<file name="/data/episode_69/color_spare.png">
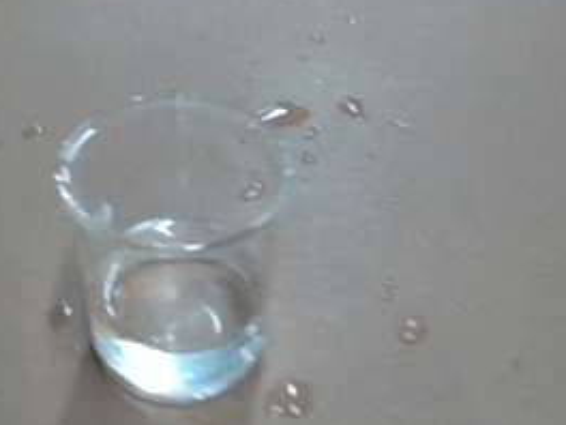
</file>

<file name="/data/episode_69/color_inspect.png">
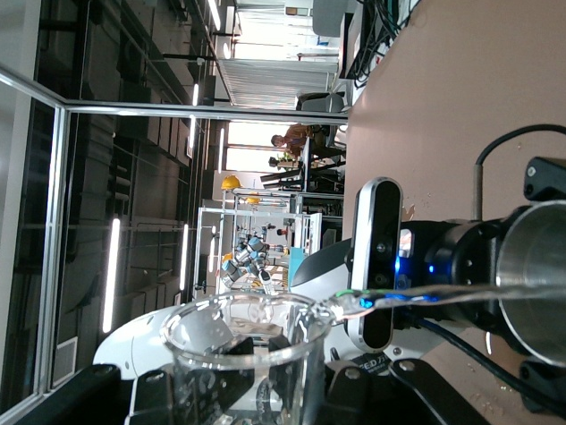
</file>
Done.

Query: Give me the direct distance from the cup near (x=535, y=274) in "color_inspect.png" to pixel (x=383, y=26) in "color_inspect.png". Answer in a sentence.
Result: The 3D distance between the cup near (x=535, y=274) in "color_inspect.png" and pixel (x=383, y=26) in "color_inspect.png" comes to 90.3 centimetres.
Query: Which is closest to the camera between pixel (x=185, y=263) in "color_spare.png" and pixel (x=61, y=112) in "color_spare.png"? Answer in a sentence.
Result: Comparing pixel (x=185, y=263) in "color_spare.png" with pixel (x=61, y=112) in "color_spare.png", the nearer to the camera is pixel (x=185, y=263) in "color_spare.png".
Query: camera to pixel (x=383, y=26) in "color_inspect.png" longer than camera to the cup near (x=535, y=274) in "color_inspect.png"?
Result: yes
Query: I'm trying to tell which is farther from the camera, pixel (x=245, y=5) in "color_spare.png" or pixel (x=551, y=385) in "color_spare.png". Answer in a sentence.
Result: Of pixel (x=245, y=5) in "color_spare.png" and pixel (x=551, y=385) in "color_spare.png", the more distant from the viewpoint is pixel (x=245, y=5) in "color_spare.png".
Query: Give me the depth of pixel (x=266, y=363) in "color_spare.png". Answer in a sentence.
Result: The range from the camera to pixel (x=266, y=363) in "color_spare.png" is 21.9 centimetres.
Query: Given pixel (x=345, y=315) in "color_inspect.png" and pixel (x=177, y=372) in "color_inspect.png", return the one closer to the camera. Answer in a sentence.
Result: The nearer to the camera, of pixel (x=345, y=315) in "color_inspect.png" and pixel (x=177, y=372) in "color_inspect.png", is pixel (x=177, y=372) in "color_inspect.png".
